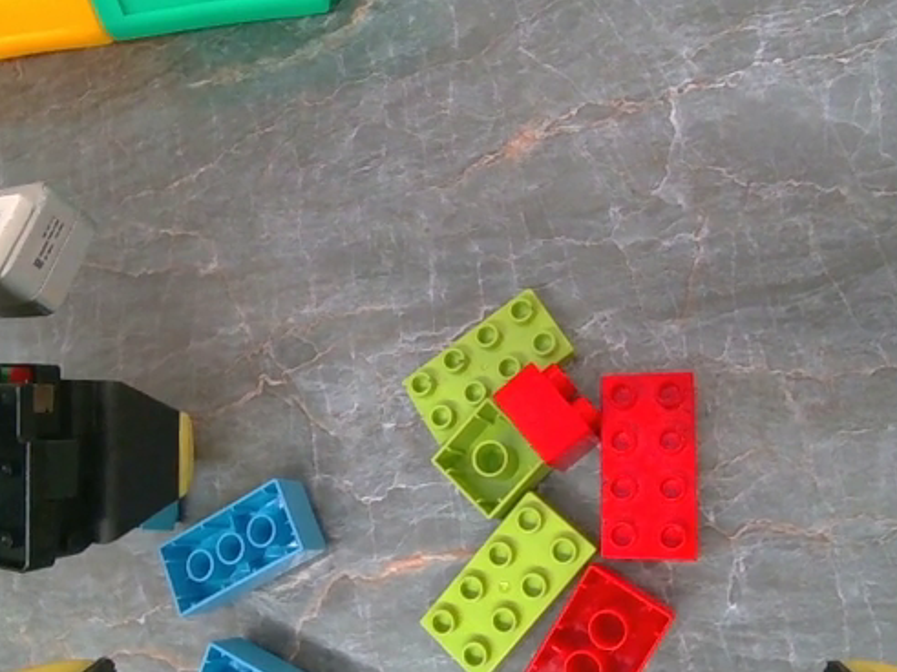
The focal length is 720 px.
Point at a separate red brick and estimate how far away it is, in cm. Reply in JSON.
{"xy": [543, 404], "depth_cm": 24.6}
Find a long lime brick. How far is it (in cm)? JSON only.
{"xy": [536, 550], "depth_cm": 25.1}
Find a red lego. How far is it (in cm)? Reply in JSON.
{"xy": [609, 630], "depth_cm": 24.0}
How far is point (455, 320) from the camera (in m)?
0.295
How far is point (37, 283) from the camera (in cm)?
24.5
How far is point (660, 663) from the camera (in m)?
0.250
